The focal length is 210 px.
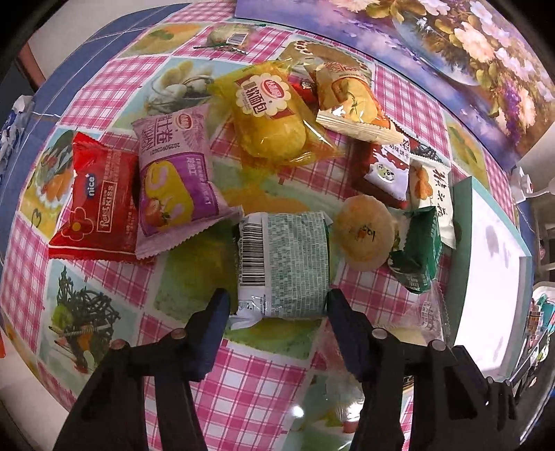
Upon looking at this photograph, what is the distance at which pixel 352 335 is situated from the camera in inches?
2.94

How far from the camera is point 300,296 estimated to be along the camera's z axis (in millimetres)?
111

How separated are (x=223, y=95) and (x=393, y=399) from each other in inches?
7.47

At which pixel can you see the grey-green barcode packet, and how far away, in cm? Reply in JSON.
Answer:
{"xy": [284, 265], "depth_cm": 11.4}

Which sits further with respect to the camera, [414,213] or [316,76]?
[316,76]

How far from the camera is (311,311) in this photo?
112 mm

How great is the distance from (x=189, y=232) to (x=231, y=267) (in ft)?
0.124

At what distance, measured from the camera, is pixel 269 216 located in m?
0.123

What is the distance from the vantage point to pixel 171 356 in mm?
62

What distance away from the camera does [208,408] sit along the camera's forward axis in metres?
0.113

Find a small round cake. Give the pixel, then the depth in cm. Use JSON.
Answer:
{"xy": [364, 236], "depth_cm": 12.4}

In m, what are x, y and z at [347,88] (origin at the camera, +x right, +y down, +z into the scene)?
(0.047, -0.101, 0.112)

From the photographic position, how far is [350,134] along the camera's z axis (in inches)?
5.10

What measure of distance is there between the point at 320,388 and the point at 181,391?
0.398ft

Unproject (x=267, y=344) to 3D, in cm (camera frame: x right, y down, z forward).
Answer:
(-0.6, 7.1, 13.0)

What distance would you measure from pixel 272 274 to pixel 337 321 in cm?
4.2

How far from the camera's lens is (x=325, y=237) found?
121 mm

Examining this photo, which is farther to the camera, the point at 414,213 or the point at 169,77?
the point at 169,77

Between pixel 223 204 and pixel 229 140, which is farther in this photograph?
pixel 229 140
